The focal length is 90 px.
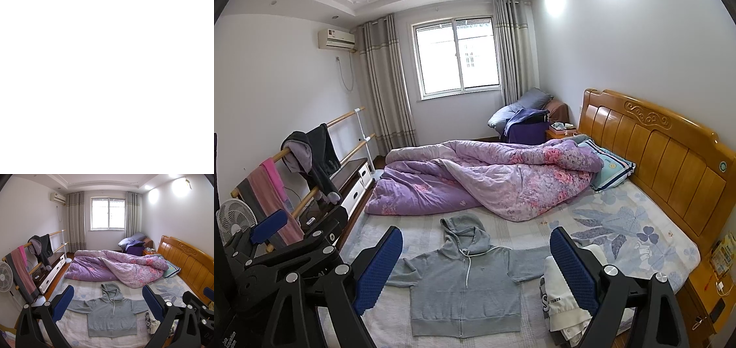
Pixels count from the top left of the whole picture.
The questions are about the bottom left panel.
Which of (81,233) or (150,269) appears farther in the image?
(81,233)

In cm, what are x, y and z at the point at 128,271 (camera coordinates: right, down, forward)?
(30.5, 15.3, 118.2)

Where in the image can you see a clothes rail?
(37,266)

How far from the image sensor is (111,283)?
43.16 inches

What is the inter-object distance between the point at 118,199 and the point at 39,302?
411.4cm

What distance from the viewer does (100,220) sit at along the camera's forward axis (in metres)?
3.22

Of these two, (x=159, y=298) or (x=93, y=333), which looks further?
(x=93, y=333)

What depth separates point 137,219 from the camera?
3.03 metres

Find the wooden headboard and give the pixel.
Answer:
(192, 262)

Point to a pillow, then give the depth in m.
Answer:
(171, 269), 1.230 m

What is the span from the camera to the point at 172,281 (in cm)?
108.2

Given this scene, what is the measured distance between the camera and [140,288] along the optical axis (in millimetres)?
1047

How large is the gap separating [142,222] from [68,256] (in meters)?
3.26

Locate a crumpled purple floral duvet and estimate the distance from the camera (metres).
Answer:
(119, 268), 1.222 metres

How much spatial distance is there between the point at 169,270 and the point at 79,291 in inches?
58.91

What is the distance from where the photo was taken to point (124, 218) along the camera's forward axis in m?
3.14

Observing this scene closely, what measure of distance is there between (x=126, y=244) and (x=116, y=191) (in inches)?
87.67

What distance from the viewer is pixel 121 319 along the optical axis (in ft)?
2.19

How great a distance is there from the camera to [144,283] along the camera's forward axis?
1069 mm

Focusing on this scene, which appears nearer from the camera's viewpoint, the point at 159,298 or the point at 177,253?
the point at 159,298

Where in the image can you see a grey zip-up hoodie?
(111, 314)

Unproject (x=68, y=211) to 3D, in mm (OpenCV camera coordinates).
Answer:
(-1510, -1952, 2719)
